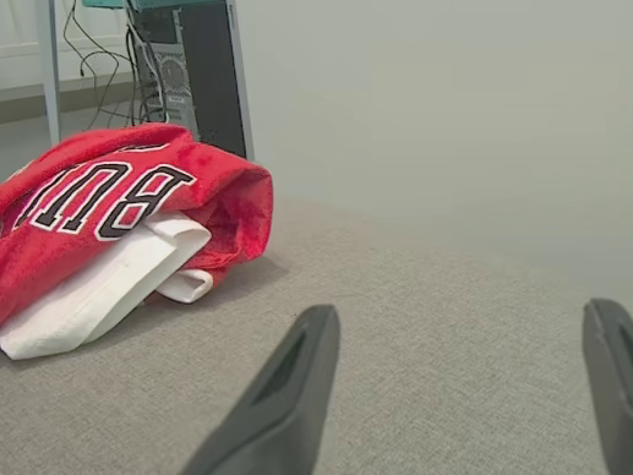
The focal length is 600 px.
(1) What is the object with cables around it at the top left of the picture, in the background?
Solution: A computer tower
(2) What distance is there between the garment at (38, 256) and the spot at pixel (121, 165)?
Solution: 2.8in.
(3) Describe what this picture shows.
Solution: Two dark gripper fingers reach over a grey-beige surface where a crumpled red and white piece of fabric with black lettering lies on the left, with electronic equipment and cables behind it.
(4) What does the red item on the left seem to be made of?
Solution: Soft, plush fabric
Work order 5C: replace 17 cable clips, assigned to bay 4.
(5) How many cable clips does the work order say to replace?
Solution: 17 cable clips
